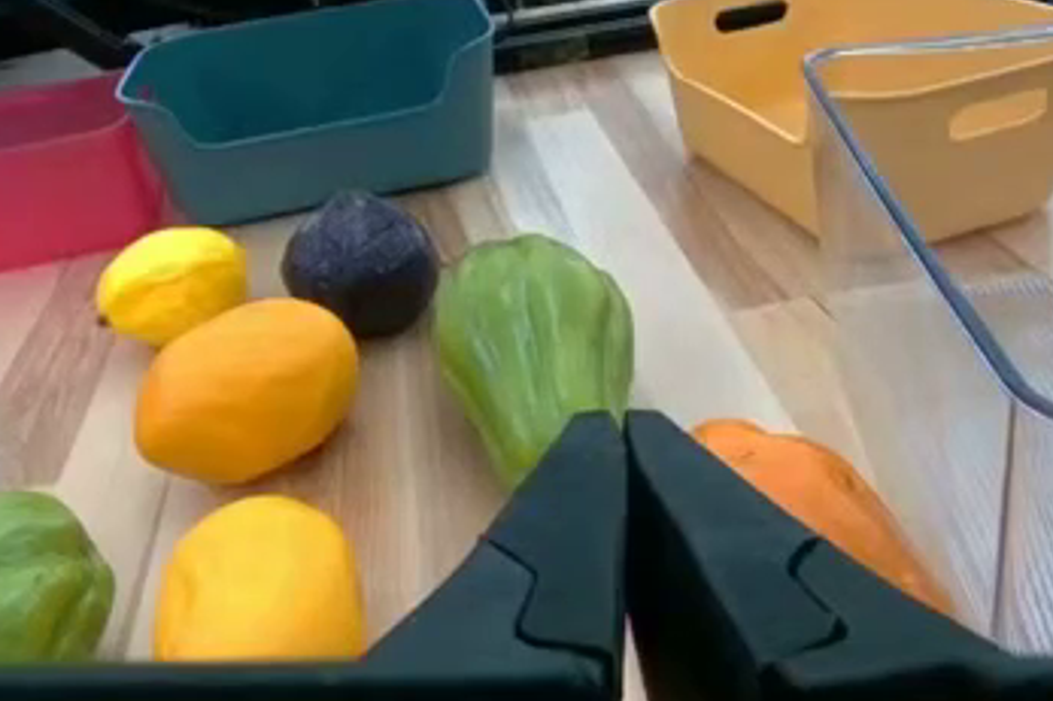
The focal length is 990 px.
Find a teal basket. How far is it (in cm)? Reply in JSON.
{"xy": [301, 77], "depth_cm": 63.0}
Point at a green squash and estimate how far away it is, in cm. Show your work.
Pixel: (529, 317)
Edges: (453, 388), (623, 295)
Size in the image = √((623 − 453)² + (388 − 295)²) = 194 px
Actual size ≈ 6.6 cm
Depth = focal length × actual size / size in the image = 990 × 6.6 / 194 = 33.7 cm
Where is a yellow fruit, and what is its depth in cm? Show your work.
Pixel: (259, 578)
Edges: (165, 578), (356, 578)
Size in the image = 356 − 165 = 191 px
Actual size ≈ 4.8 cm
Depth = focal length × actual size / size in the image = 990 × 4.8 / 191 = 24.9 cm
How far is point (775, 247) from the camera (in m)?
0.449
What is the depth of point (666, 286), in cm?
43.2
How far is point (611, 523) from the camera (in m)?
0.078
